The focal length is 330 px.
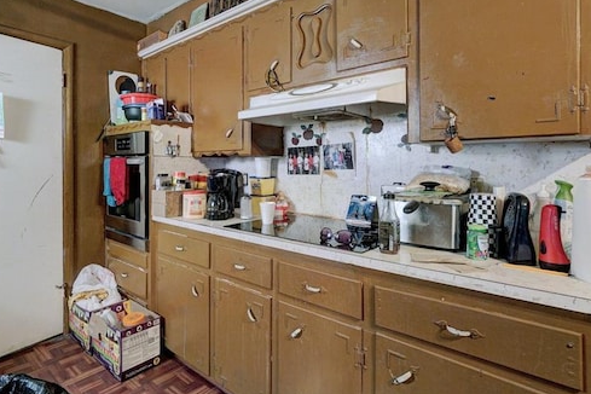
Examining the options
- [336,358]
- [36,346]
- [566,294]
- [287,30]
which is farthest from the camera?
[36,346]

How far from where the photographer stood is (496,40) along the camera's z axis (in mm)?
1221

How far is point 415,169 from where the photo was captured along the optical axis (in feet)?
5.70

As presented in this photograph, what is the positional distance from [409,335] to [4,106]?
8.70 feet

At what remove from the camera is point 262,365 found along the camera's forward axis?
1.66 m

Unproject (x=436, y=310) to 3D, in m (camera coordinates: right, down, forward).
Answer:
(0.47, 0.38, 1.19)

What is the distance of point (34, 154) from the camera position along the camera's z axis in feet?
6.99

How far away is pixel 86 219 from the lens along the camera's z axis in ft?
8.06

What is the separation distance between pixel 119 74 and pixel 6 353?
85.5 inches

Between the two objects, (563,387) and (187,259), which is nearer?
(563,387)

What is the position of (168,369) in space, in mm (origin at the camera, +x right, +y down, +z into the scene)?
(-820, 1092, 2111)

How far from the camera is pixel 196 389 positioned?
195 cm

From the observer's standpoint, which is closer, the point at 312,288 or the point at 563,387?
the point at 563,387

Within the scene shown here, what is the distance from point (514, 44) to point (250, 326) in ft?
5.33

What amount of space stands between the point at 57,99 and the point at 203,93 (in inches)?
44.1

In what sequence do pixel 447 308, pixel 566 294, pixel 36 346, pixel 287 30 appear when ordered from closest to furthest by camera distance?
pixel 566 294
pixel 447 308
pixel 287 30
pixel 36 346

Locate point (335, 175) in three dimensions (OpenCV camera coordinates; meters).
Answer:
(0.23, -0.14, 2.03)

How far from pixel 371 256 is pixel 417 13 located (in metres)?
1.02

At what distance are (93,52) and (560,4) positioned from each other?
2.82 metres

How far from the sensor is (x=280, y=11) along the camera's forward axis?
69.1 inches

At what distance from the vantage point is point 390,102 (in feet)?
4.55

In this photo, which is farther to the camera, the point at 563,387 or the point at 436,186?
the point at 436,186

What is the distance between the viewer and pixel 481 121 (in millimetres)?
1278
